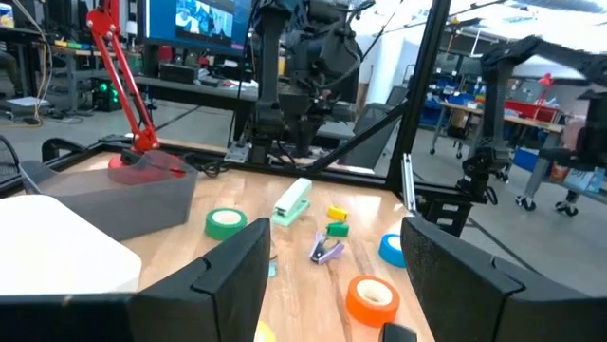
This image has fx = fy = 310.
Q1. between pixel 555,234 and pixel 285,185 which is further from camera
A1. Pixel 555,234

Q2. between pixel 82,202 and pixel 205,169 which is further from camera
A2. Pixel 205,169

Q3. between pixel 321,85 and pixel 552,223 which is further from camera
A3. Pixel 552,223

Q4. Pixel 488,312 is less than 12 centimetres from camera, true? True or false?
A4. True

